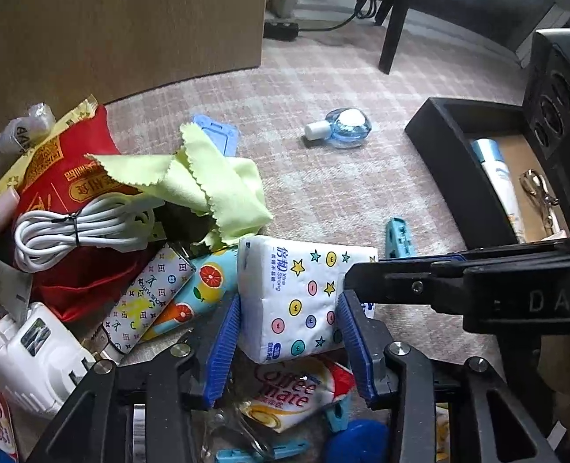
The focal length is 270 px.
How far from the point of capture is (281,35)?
243mm

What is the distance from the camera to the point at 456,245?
0.196 meters

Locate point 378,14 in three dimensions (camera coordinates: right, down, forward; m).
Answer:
(0.139, -0.326, 0.292)

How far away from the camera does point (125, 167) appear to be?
10.8 cm

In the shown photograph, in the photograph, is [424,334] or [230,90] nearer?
[424,334]

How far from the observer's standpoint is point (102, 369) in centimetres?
6.4

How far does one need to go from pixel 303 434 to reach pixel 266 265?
113mm

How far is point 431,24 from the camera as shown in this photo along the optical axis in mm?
360

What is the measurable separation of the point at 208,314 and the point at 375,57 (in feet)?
1.073

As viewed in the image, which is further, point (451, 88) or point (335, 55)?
point (451, 88)

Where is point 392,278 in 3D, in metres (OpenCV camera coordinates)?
(0.044, 0.020, 0.105)

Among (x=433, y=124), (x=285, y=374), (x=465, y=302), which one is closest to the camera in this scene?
(x=465, y=302)

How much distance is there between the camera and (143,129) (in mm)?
179

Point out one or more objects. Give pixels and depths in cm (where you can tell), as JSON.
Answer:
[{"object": "black tray", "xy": [447, 143], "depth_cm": 19.2}, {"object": "white coiled cable", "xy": [76, 231]}, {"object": "white tissue pack", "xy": [296, 293], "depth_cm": 11.1}, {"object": "white charger", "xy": [32, 355]}, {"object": "red packet", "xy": [67, 174], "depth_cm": 10.7}, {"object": "yellow-green cloth", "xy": [204, 187], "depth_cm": 12.8}]

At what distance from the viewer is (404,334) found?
16.2cm

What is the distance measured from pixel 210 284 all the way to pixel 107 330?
0.067m

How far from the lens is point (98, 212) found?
0.106m
